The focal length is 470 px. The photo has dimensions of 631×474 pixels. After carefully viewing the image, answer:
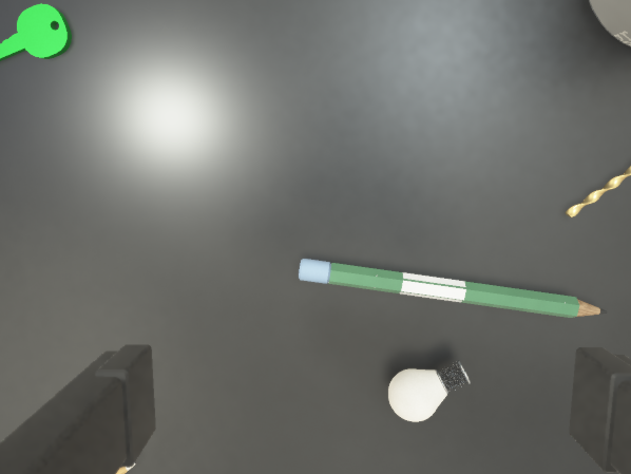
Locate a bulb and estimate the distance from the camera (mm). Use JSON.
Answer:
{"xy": [423, 391], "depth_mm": 214}

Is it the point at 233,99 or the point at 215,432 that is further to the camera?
the point at 215,432

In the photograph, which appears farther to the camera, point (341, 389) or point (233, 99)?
point (341, 389)

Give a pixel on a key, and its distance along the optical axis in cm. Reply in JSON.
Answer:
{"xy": [33, 36], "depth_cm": 20.9}

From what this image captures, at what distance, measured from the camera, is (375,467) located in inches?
9.65

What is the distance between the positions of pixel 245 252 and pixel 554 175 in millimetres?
147

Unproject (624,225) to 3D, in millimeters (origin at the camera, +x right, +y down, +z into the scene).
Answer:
(142, -5, 218)

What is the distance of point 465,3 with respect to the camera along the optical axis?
0.203 meters

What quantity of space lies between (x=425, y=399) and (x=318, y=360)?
54 millimetres

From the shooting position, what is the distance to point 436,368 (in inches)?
9.22

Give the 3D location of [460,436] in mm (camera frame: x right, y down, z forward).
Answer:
(73, 100, 240)

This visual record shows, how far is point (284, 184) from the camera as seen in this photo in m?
0.220

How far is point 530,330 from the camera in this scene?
229mm

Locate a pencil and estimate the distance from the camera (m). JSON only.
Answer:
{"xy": [444, 289], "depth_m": 0.217}

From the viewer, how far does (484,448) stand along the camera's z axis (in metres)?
0.241

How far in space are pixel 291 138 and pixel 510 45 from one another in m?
0.103

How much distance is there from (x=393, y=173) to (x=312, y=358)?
3.87 inches

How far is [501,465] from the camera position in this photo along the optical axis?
242 mm

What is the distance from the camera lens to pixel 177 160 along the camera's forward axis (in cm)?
22.0
